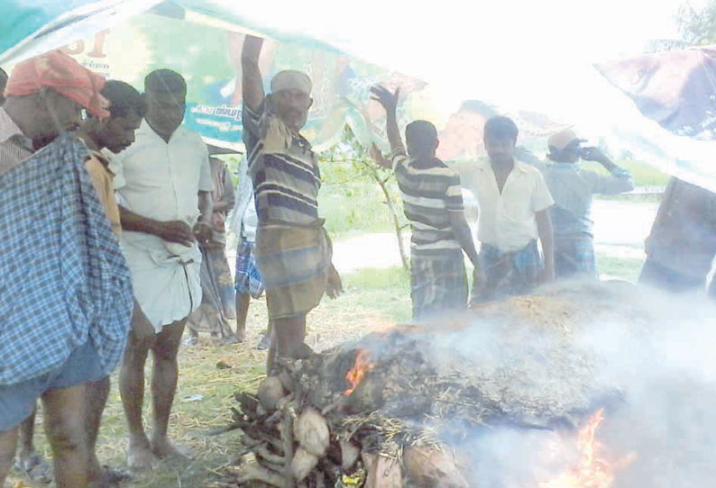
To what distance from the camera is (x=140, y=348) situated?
3.82 m

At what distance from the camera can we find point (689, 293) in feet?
14.8

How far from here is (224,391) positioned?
5488 millimetres

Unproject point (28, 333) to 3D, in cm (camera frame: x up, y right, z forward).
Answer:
(-35, -127, 258)

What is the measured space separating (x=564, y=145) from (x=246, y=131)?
2.54m

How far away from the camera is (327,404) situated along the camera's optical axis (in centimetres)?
309

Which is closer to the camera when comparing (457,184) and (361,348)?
(361,348)

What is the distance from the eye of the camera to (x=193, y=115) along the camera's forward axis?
555 cm

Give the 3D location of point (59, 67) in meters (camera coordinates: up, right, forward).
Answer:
(0.71, -1.19, 2.67)

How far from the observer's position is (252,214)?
22.6ft

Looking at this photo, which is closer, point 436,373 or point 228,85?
point 436,373

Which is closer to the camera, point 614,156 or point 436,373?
point 436,373

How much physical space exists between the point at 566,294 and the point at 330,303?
4.65 metres

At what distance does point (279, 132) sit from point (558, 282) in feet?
7.34

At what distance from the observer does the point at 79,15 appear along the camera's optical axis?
2.34 m

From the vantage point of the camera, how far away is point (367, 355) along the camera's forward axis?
3.28m

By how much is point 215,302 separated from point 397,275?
10.7ft

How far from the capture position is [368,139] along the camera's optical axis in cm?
580

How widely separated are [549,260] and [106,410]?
3576mm

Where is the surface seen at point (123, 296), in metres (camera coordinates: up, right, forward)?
(-0.23, -1.04, 2.97)

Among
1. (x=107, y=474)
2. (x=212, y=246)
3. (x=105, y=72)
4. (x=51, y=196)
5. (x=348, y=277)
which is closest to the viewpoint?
(x=51, y=196)

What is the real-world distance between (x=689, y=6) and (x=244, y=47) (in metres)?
13.6

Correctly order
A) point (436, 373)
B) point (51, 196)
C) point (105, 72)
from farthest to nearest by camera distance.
point (105, 72), point (436, 373), point (51, 196)
